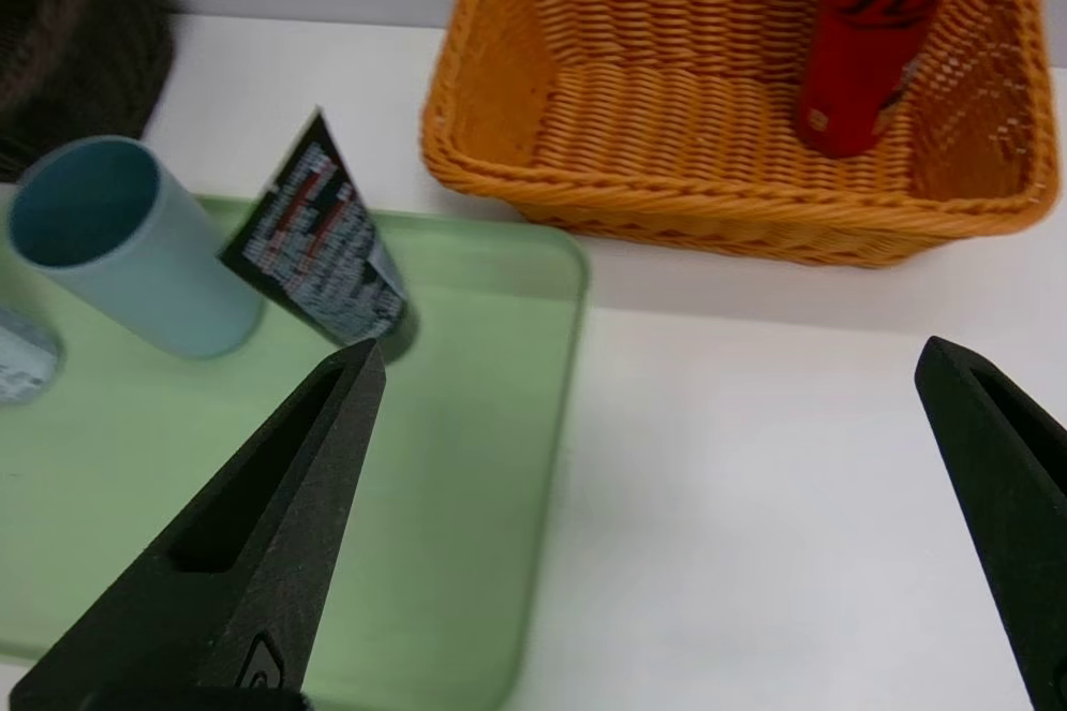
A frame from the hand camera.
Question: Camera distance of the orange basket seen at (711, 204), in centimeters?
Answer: 31.2 cm

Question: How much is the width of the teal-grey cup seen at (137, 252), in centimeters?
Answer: 7.0 cm

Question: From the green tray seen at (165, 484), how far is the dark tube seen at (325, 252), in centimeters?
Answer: 16.3 cm

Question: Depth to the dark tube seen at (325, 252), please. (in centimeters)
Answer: 30.7 cm

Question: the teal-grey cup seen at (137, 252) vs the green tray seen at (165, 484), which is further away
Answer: the green tray

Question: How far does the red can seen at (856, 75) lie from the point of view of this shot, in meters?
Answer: 0.351 m

